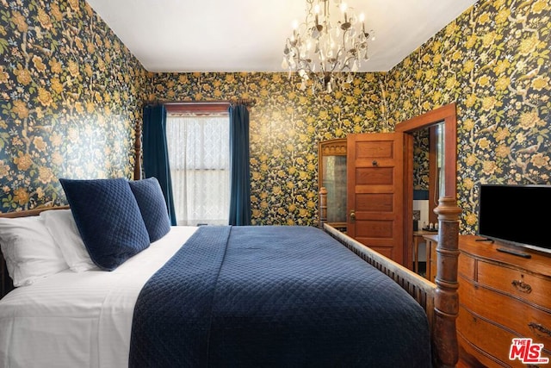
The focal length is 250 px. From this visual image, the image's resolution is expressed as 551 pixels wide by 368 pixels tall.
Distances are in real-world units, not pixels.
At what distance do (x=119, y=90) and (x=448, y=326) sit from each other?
324cm

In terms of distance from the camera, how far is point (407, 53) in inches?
116

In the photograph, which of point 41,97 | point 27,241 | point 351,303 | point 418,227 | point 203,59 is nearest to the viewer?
point 351,303

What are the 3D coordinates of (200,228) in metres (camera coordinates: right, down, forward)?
(-0.68, 0.41, 2.27)

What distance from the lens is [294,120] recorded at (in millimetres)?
3395

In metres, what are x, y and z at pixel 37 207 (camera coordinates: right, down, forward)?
(-1.54, 0.15, 1.61)

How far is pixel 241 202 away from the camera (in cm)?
328

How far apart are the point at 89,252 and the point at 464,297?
94.4 inches

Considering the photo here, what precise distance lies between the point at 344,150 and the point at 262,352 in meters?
2.88

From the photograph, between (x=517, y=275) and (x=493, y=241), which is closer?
(x=517, y=275)

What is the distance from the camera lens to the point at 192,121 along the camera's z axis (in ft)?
11.1

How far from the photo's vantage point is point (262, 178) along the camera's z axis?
3.39 metres

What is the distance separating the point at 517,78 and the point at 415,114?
45.2 inches

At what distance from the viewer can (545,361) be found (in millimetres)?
1304

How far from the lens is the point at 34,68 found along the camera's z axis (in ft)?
5.23

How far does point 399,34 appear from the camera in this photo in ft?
8.34

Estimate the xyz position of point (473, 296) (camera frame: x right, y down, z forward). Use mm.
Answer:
(1339, 764, 1694)

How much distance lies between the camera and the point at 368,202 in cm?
312

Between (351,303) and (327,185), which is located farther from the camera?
(327,185)

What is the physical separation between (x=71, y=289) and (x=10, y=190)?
85cm

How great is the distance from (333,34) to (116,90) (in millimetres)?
2289

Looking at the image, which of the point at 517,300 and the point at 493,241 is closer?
the point at 517,300

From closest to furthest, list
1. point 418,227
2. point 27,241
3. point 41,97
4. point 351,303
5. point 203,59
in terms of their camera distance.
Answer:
1. point 351,303
2. point 27,241
3. point 41,97
4. point 203,59
5. point 418,227
